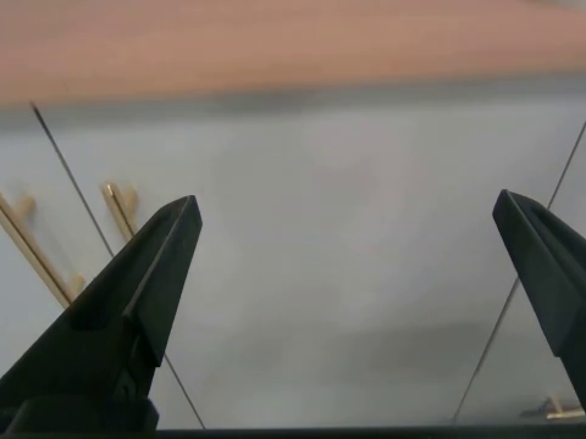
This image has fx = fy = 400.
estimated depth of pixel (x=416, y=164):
0.279 metres.
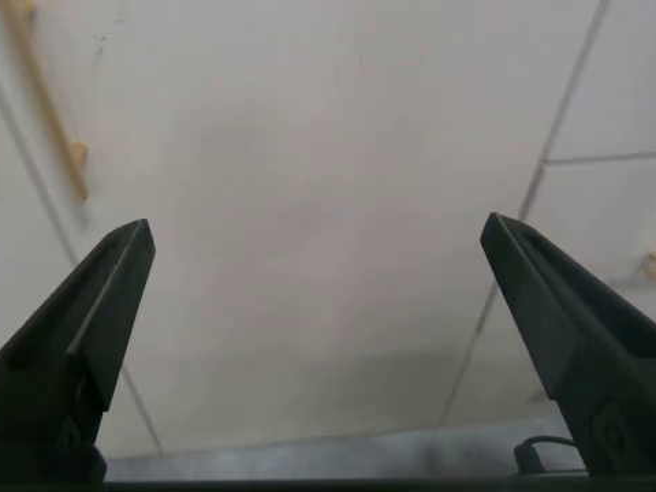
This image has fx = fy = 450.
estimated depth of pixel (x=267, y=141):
0.298 metres.
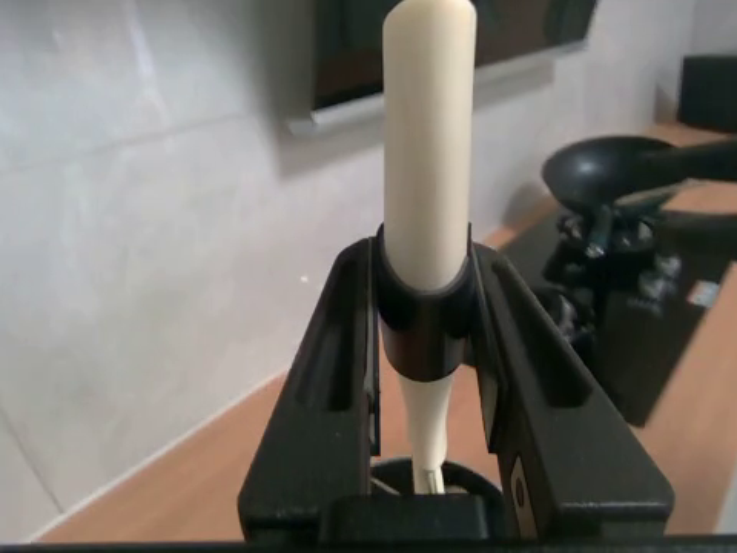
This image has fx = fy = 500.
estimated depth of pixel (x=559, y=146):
1.309 metres.
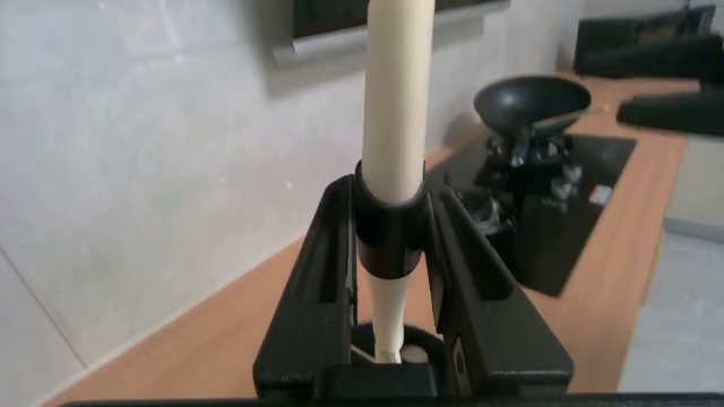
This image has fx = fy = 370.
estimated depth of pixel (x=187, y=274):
0.601 metres.
